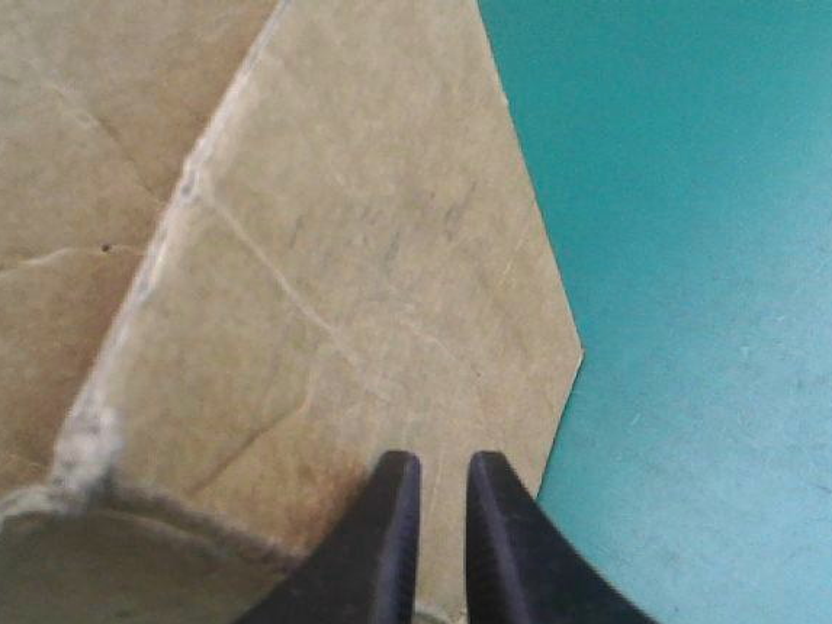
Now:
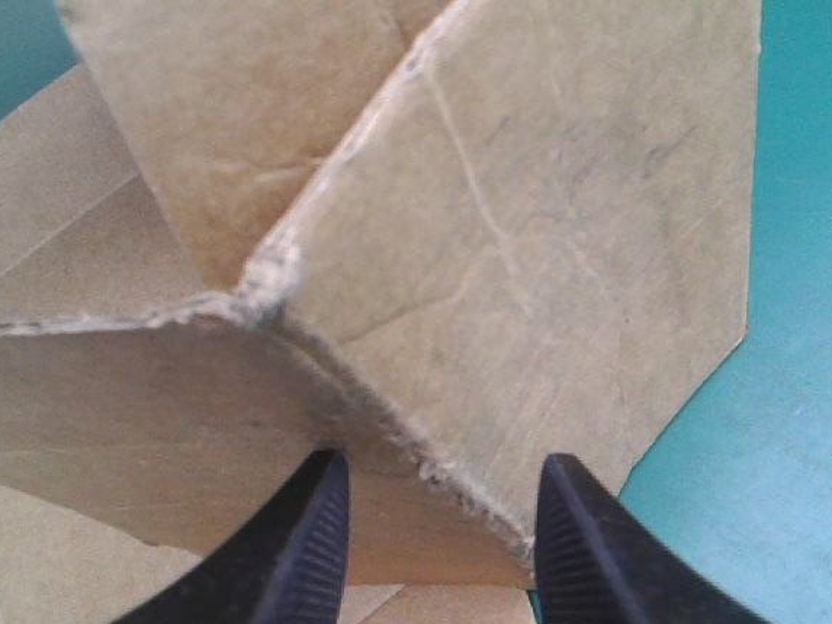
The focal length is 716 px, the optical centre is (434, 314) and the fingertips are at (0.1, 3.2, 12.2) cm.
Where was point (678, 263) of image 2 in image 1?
[505, 307]
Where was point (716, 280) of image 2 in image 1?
[542, 312]
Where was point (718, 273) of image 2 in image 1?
[541, 305]
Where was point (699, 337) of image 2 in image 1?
[546, 368]
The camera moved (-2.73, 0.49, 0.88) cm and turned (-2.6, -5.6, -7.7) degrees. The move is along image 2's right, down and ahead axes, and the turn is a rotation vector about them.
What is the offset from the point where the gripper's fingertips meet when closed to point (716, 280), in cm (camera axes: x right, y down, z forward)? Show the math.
In image 1: (542, 312)
Lens distortion: small
Corrected for the turn = (542, 312) rotated by (2.6, 5.6, 7.7) degrees = (616, 299)
Parallax in x = 616 - 716 = -100 px
Pixels from centre = 616 - 434 = 182 px
Depth = (focal length * move right - pixels from centre * move ahead) / parallax = (716 * (-2.73) - 182 * 0.88) / (-100) = (-1954.68 - 160.16) / (-100) = -2114.84 / (-100) = 21.1 cm
Right of the camera = (x - centre x) * depth / focal length = (716 - 434) * 21.1 / 716 = 8.3 cm
Down from the camera = (y - centre y) * depth / focal length = (280 - 314) * 21.1 / 716 = -1.0 cm
Offset = (right, down, depth) - fingertips = (8.3, -1.0, 21.1) - (0.1, 3.2, 12.2) = (8.2, -4.2, 8.9) cm
Between the fingers? no
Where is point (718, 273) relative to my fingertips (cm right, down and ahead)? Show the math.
In image 1: (541, 305)
Lens distortion: small
Corrected for the turn = (541, 305) rotated by (2.6, 5.6, 7.7) degrees = (616, 292)
Parallax in x = 616 - 718 = -102 px
Pixels from centre = 616 - 434 = 182 px
Depth = (focal length * move right - pixels from centre * move ahead) / parallax = (716 * (-2.73) - 182 * 0.88) / (-102) = (-1954.68 - 160.16) / (-102) = -2114.84 / (-102) = 20.7 cm
Right of the camera = (x - centre x) * depth / focal length = (718 - 434) * 20.7 / 716 = 8.2 cm
Down from the camera = (y - centre y) * depth / focal length = (273 - 314) * 20.7 / 716 = -1.2 cm
Offset = (right, down, depth) - fingertips = (8.2, -1.2, 20.7) - (0.1, 3.2, 12.2) = (8.1, -4.4, 8.5) cm
Between the fingers? no
